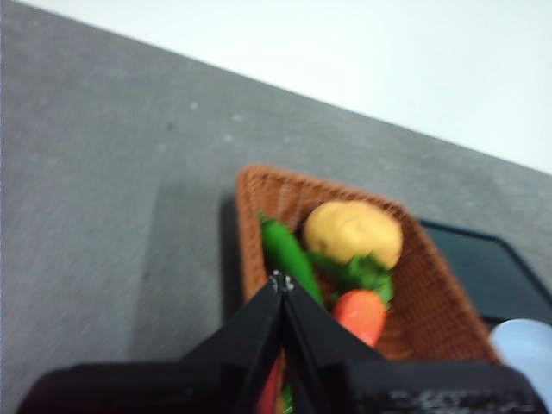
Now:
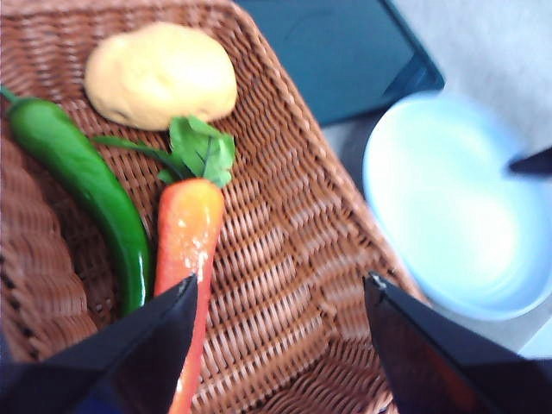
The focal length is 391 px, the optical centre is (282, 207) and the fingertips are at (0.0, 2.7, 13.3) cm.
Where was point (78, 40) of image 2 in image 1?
[306, 200]
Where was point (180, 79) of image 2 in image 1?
[370, 230]
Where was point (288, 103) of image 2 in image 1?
[437, 272]
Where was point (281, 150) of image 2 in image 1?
[427, 307]
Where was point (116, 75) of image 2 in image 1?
[331, 219]
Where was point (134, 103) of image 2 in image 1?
[335, 239]
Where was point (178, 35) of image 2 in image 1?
[370, 210]
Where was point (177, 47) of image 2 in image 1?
[370, 214]
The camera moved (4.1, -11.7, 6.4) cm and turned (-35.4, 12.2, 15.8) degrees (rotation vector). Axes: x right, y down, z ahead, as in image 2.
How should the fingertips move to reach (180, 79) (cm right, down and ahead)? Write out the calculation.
In image 1: (370, 230)
Lens distortion: small
With the camera's turn undone = (370, 230) rotated by (35.4, -12.2, -15.8) degrees = (257, -51)
Parallax in y = -51 - 79 = -130 px
Pixels from centre = -51 - 207 = -258 px
Depth = (focal length · move down - pixels from centre · move ahead) / parallax = (391 · (-11.7) - (-258) · 6.4) / (-130) = (-4574.7 - (-1651.2)) / (-130) = -2923.5 / (-130) = 22.5 cm
Right of the camera = (x - centre x) · depth / focal length = (180 - 282) · 22.5 / 391 = -5.9 cm
Down from the camera = (y - centre y) · depth / focal length = (79 - 207) · 22.5 / 391 = -7.4 cm
From the fingertips = (right, down, depth) - fingertips = (-5.9, -7.4, 22.5) - (0.0, 2.7, 13.3) = (-5.9, -10.1, 9.2) cm
If I closed now, would that point be between the fingertips? no
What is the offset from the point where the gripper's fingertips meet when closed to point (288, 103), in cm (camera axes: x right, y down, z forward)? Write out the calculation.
In image 1: (437, 272)
Lens distortion: small
With the camera's turn undone = (437, 272) rotated by (35.4, -12.2, -15.8) degrees = (335, -16)
Parallax in y = -16 - 103 = -119 px
Pixels from centre = -16 - 207 = -223 px
Depth = (focal length · move down - pixels from centre · move ahead) / parallax = (391 · (-11.7) - (-223) · 6.4) / (-119) = (-4574.7 - (-1427.2)) / (-119) = -3147.5 / (-119) = 26.4 cm
Right of the camera = (x - centre x) · depth / focal length = (288 - 282) · 26.4 / 391 = 0.4 cm
Down from the camera = (y - centre y) · depth / focal length = (103 - 207) · 26.4 / 391 = -7.0 cm
From the fingertips = (right, down, depth) - fingertips = (0.4, -7.0, 26.4) - (0.0, 2.7, 13.3) = (0.4, -9.7, 13.1) cm
If I closed now, would that point be between the fingertips? no
